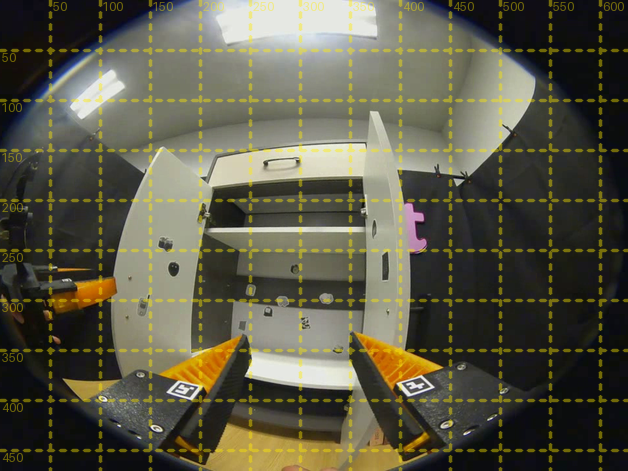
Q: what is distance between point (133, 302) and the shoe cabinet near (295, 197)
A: ~2.0 feet
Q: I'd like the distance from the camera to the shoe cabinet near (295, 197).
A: ~2.4 feet
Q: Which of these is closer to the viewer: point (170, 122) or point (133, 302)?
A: point (133, 302)
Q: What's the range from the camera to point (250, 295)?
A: ~2.7 feet
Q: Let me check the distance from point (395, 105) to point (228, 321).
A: ~9.5 feet
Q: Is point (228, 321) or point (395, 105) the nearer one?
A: point (228, 321)
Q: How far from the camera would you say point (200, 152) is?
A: ~7.6 feet
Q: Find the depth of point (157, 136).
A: ~7.8 feet
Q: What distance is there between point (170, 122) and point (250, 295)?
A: ~10.4 feet
